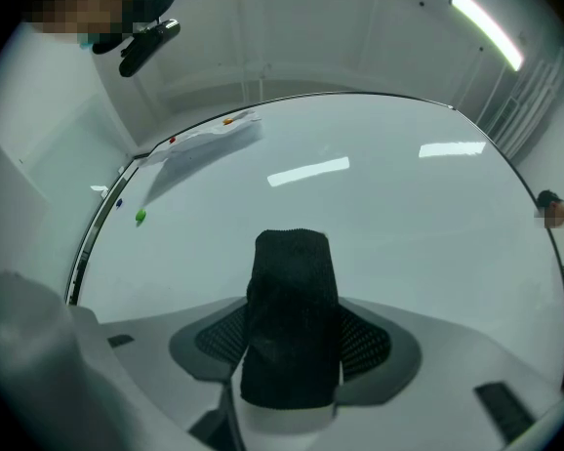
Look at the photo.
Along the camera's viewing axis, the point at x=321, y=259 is 9.3 centimeters out.
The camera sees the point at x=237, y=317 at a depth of 8.6 centimeters.
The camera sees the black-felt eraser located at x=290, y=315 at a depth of 8.6 centimeters.
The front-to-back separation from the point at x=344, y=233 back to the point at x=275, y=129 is 14.3 centimeters.
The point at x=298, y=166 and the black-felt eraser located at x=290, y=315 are 17.1 centimeters apart.
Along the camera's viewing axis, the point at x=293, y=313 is 8.6 centimeters out.
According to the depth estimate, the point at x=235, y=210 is 17.3 centimeters from the camera.
